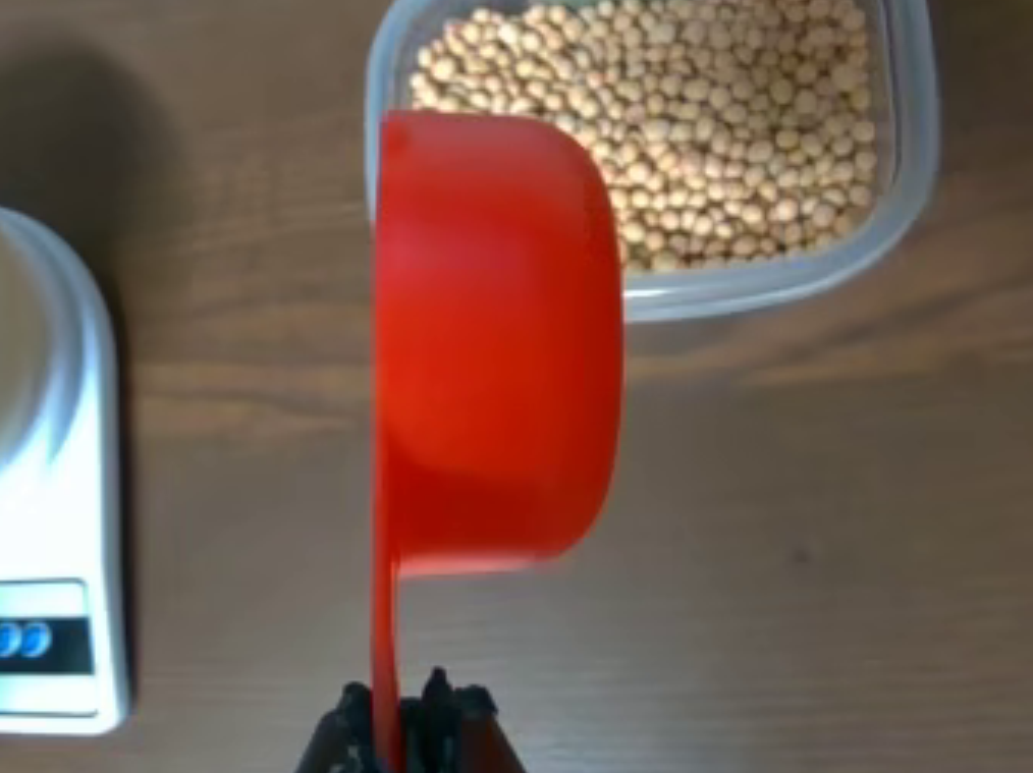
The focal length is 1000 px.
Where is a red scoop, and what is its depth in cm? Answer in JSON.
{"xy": [499, 334], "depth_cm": 9.7}
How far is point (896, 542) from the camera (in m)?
0.32
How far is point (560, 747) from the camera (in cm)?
34.4
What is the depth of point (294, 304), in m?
0.39
